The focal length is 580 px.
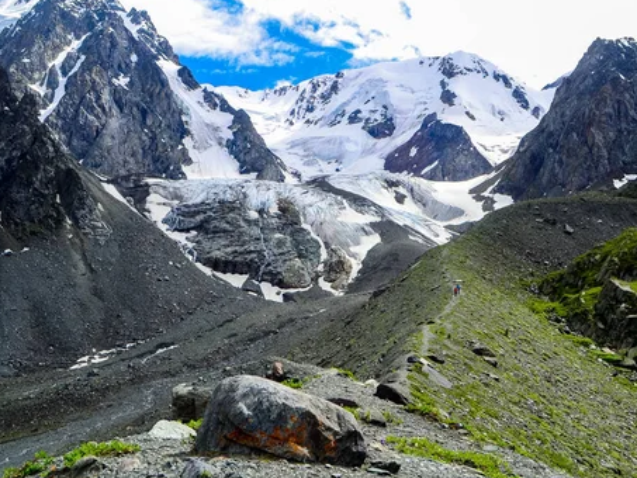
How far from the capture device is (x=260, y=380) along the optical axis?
16.5m

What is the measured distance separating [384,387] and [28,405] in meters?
66.0

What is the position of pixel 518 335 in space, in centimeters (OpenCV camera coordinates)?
(1660, 802, 4736)

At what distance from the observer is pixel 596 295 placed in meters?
60.9

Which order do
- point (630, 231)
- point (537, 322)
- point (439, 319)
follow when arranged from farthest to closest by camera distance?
point (630, 231) > point (537, 322) > point (439, 319)

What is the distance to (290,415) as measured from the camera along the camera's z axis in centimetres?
1582

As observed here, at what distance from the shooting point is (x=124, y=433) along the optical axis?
54.6m

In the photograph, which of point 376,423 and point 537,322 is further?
point 537,322

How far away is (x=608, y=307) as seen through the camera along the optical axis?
56.0m

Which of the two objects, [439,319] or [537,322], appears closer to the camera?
[439,319]

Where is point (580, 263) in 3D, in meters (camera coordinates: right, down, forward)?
(33.35, 3.17, 72.16)

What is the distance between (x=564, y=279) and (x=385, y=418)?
57117mm

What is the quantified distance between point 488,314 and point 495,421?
25.7 meters

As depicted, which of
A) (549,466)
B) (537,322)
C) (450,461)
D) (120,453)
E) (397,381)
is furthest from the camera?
(537,322)

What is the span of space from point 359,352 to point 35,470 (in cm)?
3392

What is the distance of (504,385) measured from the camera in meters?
32.6

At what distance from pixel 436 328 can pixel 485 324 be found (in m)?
7.87

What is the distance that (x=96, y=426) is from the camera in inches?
2620

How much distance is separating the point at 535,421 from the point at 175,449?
18981 millimetres

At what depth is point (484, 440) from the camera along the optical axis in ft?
73.8

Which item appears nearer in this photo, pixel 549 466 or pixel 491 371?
pixel 549 466

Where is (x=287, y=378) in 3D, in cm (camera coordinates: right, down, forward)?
(-157, 718, 2978)

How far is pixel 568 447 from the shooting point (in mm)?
25802
